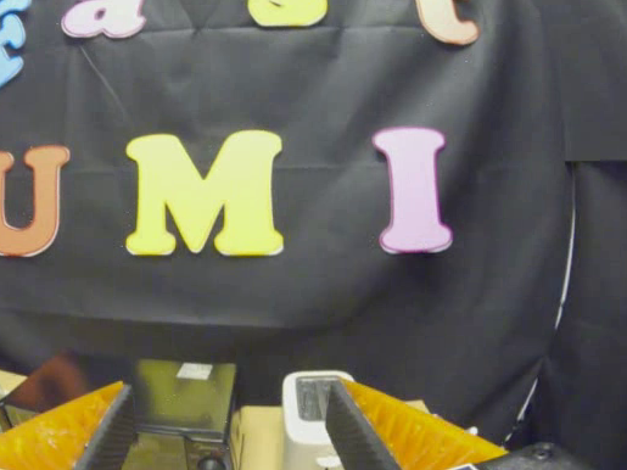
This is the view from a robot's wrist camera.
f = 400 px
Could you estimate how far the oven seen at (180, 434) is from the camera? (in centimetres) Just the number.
40.0
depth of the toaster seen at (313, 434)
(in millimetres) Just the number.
469
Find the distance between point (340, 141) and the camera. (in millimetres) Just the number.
830
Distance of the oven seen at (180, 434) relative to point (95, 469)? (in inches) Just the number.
15.4
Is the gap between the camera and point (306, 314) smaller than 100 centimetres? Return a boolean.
true
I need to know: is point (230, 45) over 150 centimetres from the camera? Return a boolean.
false
